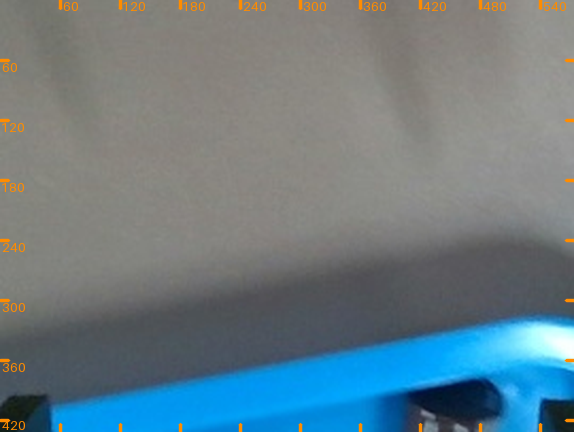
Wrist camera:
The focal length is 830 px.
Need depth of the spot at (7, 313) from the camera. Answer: Roughly 27.1 cm from the viewpoint.
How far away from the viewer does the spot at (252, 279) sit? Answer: The depth is 25.5 cm.
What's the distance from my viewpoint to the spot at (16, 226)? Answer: Its depth is about 26.0 cm.
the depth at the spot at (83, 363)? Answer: The spot at (83, 363) sits about 27.3 cm away.
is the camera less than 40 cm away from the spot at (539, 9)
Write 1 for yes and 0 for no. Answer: 1
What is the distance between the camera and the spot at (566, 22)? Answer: The spot at (566, 22) sits about 21.7 cm away.
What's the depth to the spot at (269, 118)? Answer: 23.8 cm, roughly.
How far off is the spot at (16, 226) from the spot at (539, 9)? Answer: ~16.8 cm
